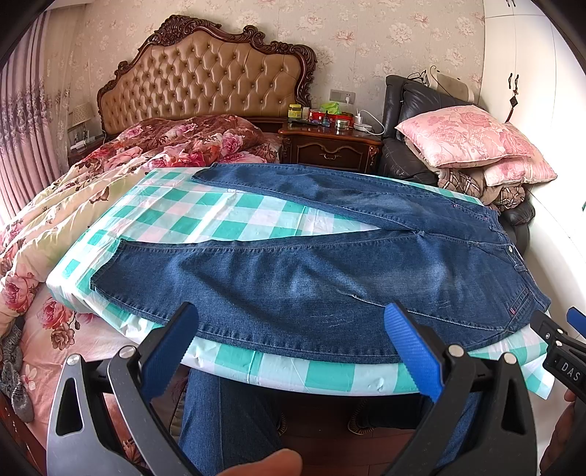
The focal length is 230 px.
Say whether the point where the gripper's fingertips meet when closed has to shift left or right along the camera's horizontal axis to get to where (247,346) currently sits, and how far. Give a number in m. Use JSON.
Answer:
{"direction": "left", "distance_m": 0.056}

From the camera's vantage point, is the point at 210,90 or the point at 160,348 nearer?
the point at 160,348

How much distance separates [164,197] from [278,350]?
0.52 meters

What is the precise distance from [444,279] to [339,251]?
0.644ft

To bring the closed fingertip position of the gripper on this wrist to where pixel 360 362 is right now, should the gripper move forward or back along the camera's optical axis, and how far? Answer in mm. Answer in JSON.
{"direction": "forward", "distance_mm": 106}

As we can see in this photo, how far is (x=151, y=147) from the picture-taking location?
3.520ft

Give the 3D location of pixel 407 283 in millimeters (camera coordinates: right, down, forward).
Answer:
(185, 70, 328)

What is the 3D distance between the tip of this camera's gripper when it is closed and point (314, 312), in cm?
18.1

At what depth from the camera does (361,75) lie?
1204mm

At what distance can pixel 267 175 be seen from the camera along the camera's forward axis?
63.1cm

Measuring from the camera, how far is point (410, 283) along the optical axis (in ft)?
1.07

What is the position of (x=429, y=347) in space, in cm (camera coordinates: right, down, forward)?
(5.4, 4.2, 6.9)

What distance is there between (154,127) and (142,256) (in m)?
1.44

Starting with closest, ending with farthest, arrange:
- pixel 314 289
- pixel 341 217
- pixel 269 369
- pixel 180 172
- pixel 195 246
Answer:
pixel 269 369, pixel 314 289, pixel 195 246, pixel 341 217, pixel 180 172

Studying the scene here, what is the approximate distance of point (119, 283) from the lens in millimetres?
318

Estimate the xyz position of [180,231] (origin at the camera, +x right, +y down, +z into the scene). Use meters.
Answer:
(-0.242, -0.019, 0.446)

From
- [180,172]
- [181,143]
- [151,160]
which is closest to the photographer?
[180,172]

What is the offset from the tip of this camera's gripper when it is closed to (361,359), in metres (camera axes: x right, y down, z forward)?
(0.084, 0.111, 0.109)

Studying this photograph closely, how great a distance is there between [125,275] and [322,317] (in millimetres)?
357

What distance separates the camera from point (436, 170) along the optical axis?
2.491 feet

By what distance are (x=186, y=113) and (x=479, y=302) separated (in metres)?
2.02

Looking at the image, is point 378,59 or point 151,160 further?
point 378,59

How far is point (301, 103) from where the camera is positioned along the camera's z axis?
1344 millimetres

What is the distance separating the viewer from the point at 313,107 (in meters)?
1.41

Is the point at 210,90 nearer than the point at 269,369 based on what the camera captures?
No

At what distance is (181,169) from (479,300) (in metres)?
0.91

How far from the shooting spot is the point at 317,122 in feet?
4.13
